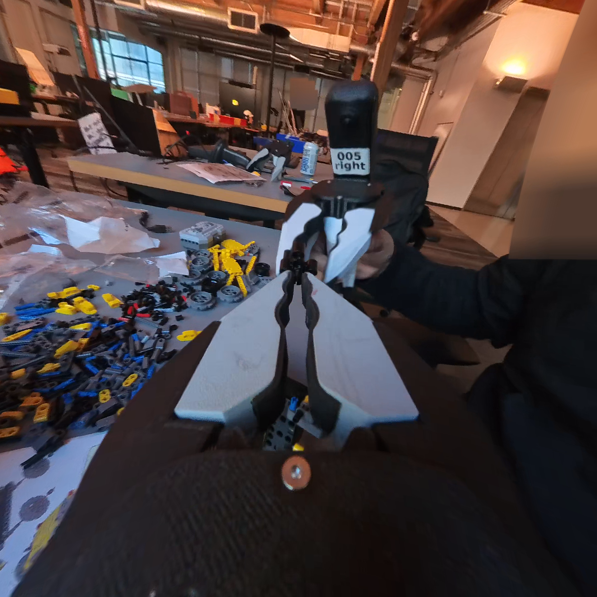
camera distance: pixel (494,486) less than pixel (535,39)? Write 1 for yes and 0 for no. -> 1
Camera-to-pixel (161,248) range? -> It's 50.3 cm away.
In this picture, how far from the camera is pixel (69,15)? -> I'd estimate 474.3 cm.
